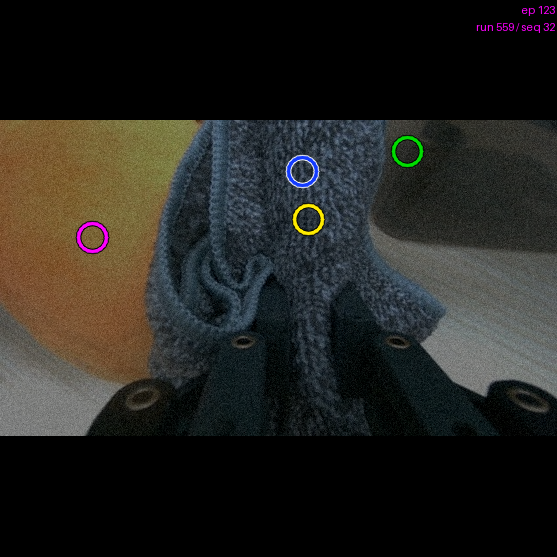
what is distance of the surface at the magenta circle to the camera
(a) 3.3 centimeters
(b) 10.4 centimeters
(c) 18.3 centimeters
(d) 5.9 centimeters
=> b
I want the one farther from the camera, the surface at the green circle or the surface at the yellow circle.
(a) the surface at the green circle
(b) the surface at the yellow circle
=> a
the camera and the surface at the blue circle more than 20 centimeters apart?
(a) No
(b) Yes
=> a
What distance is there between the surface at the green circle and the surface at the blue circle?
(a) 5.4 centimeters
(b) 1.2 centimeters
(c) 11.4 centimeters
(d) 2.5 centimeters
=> c
